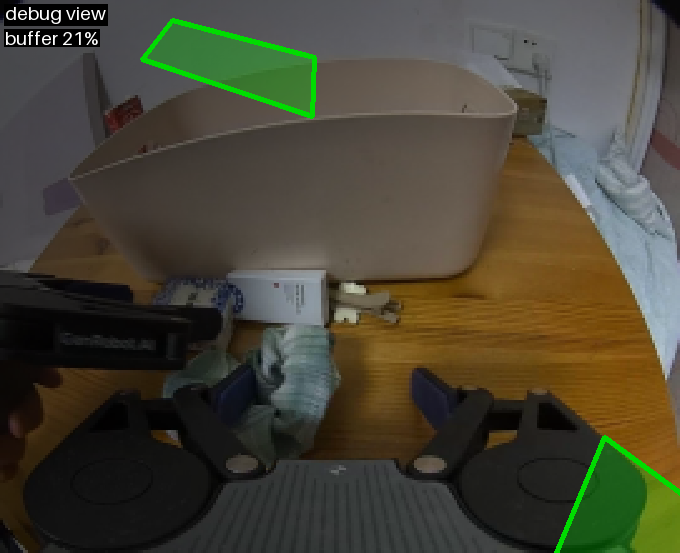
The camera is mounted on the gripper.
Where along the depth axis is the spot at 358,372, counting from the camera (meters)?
The spot at 358,372 sits about 0.173 metres away.
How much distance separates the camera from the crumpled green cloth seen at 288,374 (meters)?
The camera is 0.121 metres from the crumpled green cloth seen at 288,374.
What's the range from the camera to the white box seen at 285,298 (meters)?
Somewhere near 0.182 metres.
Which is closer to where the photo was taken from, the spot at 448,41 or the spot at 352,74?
the spot at 352,74
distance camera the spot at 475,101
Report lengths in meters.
Somewhere near 0.185 metres.
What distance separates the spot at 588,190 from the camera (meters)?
The camera is 0.351 metres from the spot at 588,190.
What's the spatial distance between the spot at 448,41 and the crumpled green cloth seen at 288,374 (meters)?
The distance is about 0.583 metres.
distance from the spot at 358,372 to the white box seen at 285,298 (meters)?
I get 0.059 metres.
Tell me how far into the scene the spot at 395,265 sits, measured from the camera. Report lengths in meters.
The camera is 0.187 metres from the spot at 395,265.
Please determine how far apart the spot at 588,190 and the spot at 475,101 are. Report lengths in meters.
Roughly 0.327 metres in a straight line.
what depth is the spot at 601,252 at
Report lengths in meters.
Its depth is about 0.209 metres.
